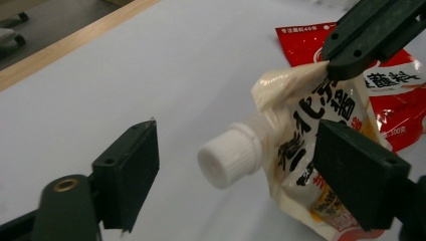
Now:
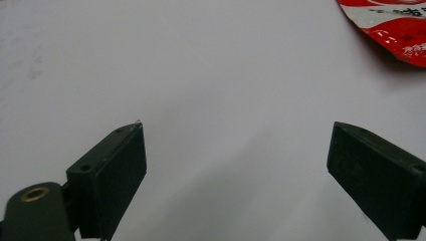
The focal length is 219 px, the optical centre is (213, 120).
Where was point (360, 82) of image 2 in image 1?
hidden
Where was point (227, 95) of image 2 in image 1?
[220, 215]
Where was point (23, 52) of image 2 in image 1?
out of view
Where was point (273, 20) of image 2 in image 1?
[244, 106]
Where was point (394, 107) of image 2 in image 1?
hidden
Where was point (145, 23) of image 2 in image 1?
[116, 131]
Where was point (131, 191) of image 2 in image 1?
on the gripper
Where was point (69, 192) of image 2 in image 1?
on the gripper
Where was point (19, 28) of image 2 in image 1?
out of view
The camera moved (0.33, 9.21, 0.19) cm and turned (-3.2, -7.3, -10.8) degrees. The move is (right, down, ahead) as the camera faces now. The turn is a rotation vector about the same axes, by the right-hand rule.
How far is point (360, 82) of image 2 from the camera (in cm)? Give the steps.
Same point in image 1: hidden, so can't triangulate
Depth ≈ 18.5 cm
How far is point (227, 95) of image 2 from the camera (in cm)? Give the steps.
Same point in image 1: (220, 215)
Lens distortion: small
Corrected for the turn = (220, 215) rotated by (3.2, 7.3, 10.8) degrees = (231, 204)
Disparity in y = 204 - 95 = 109 px
Pixels from centre = 204 - 120 = 84 px
Depth = (focal length · move down - pixels from centre · move ahead) / disparity = (219 · 9.21 - 84 · 0.19) / 109 = (2016.99 - 15.96) / 109 = 2001.03 / 109 = 18.4 cm
